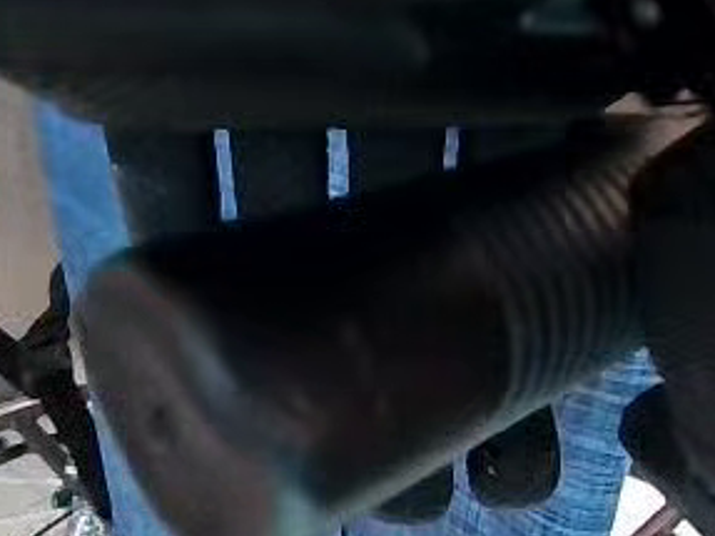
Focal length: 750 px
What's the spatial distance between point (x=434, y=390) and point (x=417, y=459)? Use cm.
0.8
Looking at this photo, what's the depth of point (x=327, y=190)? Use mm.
112
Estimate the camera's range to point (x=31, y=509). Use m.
0.878
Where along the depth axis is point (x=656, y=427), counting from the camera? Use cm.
8.3
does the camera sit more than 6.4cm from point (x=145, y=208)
yes
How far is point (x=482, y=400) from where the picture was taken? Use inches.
2.8
